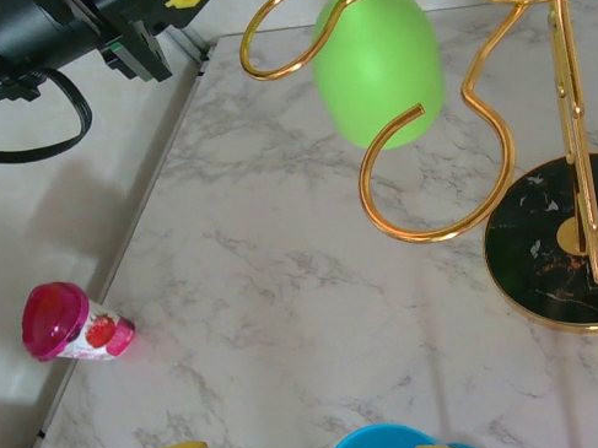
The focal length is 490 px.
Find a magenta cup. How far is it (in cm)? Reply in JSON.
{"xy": [64, 325], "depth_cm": 55.1}
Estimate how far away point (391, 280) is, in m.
0.484
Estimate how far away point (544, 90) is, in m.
0.470
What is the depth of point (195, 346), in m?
0.581
